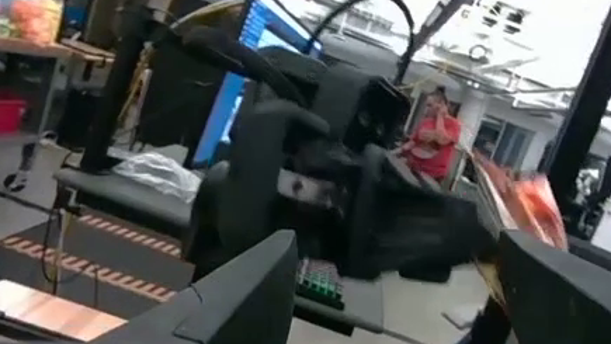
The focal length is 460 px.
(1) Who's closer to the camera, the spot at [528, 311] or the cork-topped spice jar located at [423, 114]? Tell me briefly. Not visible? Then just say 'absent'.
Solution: absent
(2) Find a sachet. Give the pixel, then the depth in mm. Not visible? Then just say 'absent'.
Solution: [524, 204], 183 mm
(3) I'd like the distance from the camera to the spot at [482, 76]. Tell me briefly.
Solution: The spot at [482, 76] appears at a camera distance of 4948 mm.
